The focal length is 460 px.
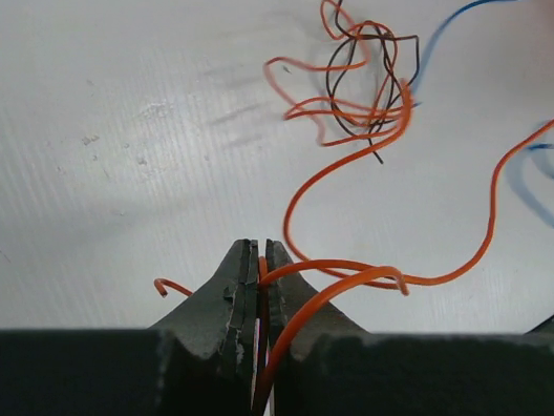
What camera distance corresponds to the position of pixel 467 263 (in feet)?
1.211

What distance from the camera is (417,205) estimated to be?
1.097 feet

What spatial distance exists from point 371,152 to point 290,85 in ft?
0.249

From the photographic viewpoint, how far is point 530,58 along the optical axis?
37.6 centimetres

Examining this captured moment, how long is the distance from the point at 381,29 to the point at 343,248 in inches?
5.81

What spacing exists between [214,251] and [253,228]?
27 millimetres

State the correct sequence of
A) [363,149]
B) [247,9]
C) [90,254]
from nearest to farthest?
[90,254], [247,9], [363,149]

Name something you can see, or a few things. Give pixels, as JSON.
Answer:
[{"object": "orange wire", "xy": [317, 307]}]

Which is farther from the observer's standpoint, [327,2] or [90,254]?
[327,2]

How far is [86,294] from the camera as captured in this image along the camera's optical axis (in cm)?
23.4

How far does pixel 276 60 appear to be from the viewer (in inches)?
10.52

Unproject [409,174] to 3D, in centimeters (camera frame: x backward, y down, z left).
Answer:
(-32.8, -2.4, -9.5)

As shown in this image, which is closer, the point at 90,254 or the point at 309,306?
the point at 309,306

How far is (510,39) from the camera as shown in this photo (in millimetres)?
362

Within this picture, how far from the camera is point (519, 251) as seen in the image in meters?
0.400

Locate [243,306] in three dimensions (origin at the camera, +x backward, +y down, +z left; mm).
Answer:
(-90, 19, 7)

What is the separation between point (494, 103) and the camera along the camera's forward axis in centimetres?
36.2

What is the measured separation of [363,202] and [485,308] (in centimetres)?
16.5
